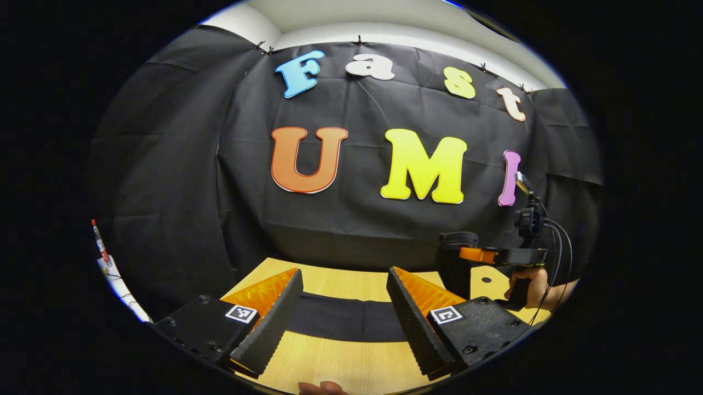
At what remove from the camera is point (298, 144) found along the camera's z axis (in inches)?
23.78

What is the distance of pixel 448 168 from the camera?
58.6 cm

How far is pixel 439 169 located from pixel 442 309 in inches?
24.77

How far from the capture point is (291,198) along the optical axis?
0.630 meters

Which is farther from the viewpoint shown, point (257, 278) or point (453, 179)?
point (453, 179)

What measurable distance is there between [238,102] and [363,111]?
0.592 metres

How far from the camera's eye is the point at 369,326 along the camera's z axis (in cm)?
31.0

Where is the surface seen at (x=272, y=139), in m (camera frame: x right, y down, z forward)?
(-0.313, -0.280, 0.609)

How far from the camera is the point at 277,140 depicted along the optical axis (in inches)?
23.78

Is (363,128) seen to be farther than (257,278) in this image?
Yes

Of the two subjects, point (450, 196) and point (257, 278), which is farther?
point (450, 196)

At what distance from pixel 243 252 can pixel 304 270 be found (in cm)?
35.3

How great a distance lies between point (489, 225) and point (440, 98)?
0.660 m

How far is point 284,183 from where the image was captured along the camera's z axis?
624mm

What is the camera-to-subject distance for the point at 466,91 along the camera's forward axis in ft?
1.712

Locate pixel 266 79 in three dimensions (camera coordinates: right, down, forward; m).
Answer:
(-0.399, -0.652, 0.558)

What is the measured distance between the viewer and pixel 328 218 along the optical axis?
0.629 metres

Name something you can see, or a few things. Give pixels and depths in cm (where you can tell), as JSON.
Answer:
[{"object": "black jeans", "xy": [346, 318], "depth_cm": 32.8}, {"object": "red-tipped pen", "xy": [99, 241]}, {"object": "wooden table", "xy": [329, 362]}]
